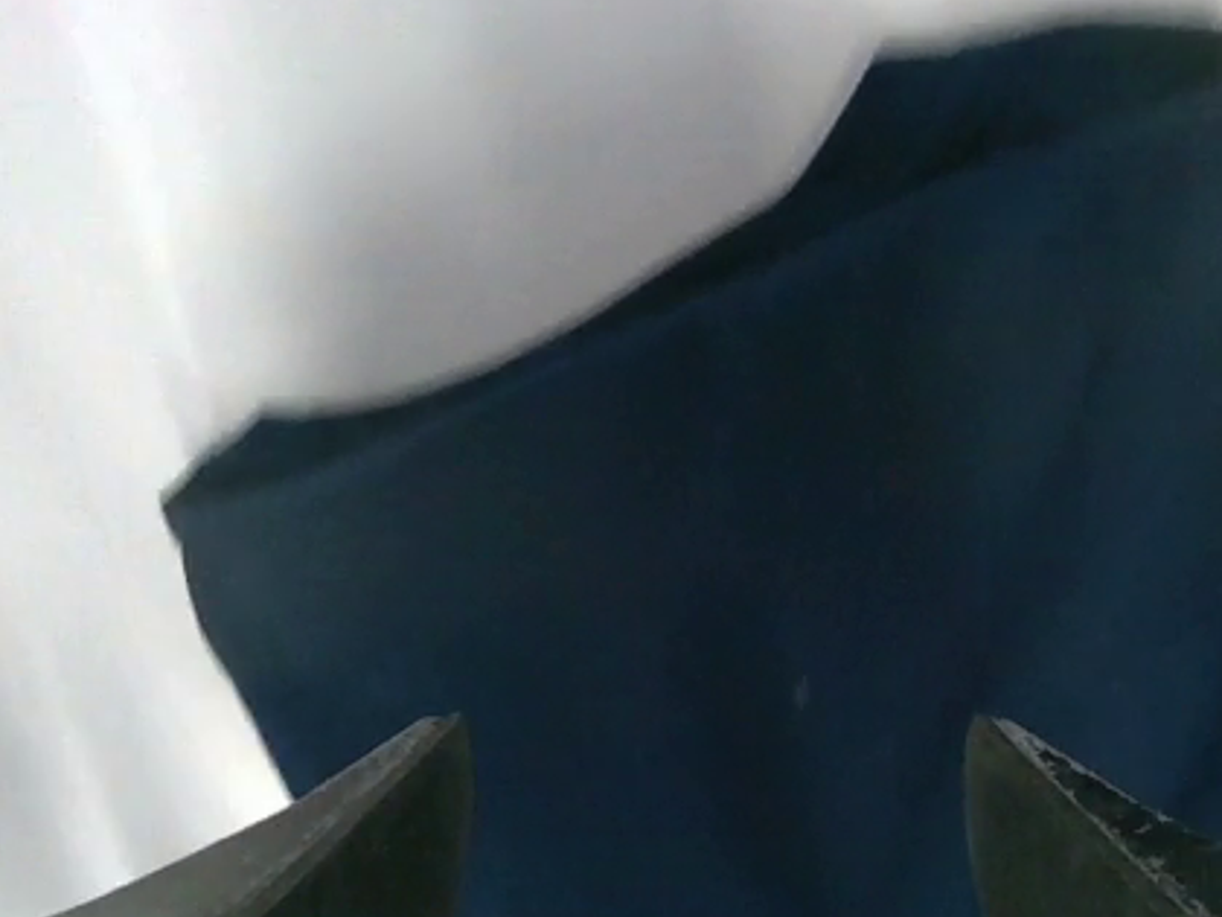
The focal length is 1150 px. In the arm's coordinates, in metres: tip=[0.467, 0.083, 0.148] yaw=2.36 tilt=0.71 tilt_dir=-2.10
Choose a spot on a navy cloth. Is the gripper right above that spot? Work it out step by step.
Navy cloth: pixel (979, 432)
Spot straight below the gripper: (823, 563)
Error right in the image ≈ 0.034 m
Error up in the image ≈ 0.030 m
Image right, in the arm's axes = (cos(yaw), sin(yaw)) = (cos(2.36), sin(2.36)) = (-0.710, 0.704)
Image up, in the arm's axes = (-sin(yaw), cos(yaw)) = (-0.704, -0.710)
Move = error right * image right + error up * image up = 0.034 * (-0.710, 0.704) + 0.030 * (-0.704, -0.710) = (-0.045, 0.003) m
Target = tip + move = (0.467, 0.083) + (-0.045, 0.003) = (0.422, 0.086) m
Distance to move = sqrt((-0.045)^2 + 0.003^2) = 0.045 m
Lined up (within 0.02 m)? 0.045 >= 0.02, so no
